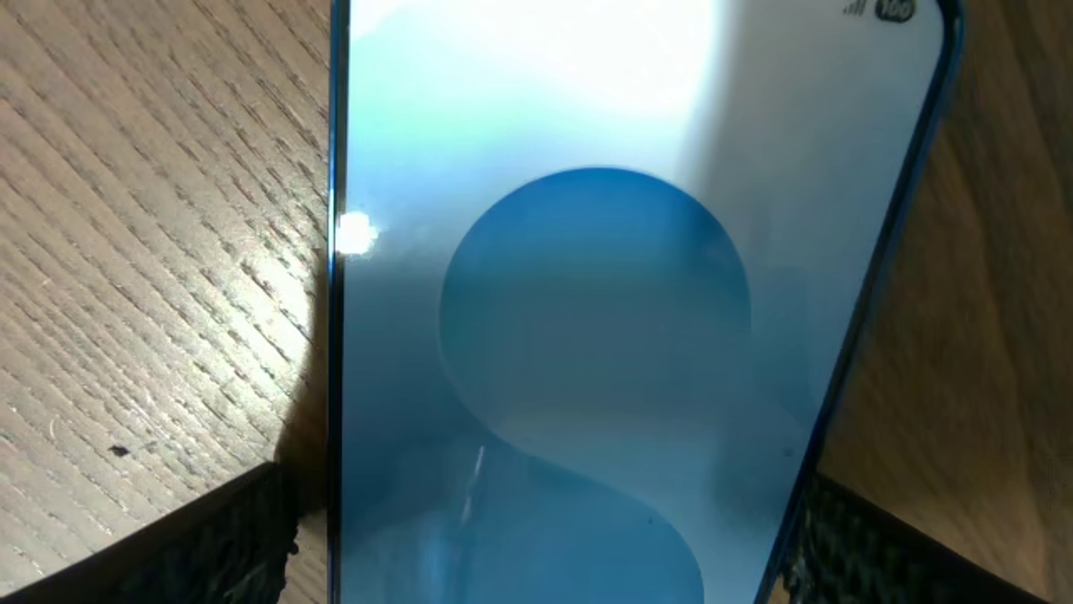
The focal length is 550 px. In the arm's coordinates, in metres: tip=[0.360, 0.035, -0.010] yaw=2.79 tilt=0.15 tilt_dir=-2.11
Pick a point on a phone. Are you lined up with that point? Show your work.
Phone: at (627, 165)
Where the gripper would land: (535, 495)
Error right in the picture ≈ 0.014 m
Error up in the picture ≈ 0.056 m
Picture right, in the arm's axes = (cos(yaw), sin(yaw)) = (cos(2.79), sin(2.79)) = (-0.939, 0.344)
Picture up, in the arm's axes = (-sin(yaw), cos(yaw)) = (-0.344, -0.939)
Move = error right * picture right + error up * picture up = 0.014 * (-0.939, 0.344) + 0.056 * (-0.344, -0.939) = (-0.032, -0.048) m
New position = tip + move = (0.360, 0.035) + (-0.032, -0.048) = (0.328, -0.013) m
Length of the move = sqrt((-0.032)^2 + (-0.048)^2) = 0.058 m
Lined up (within 0.02 m)? 0.058 >= 0.02, so no
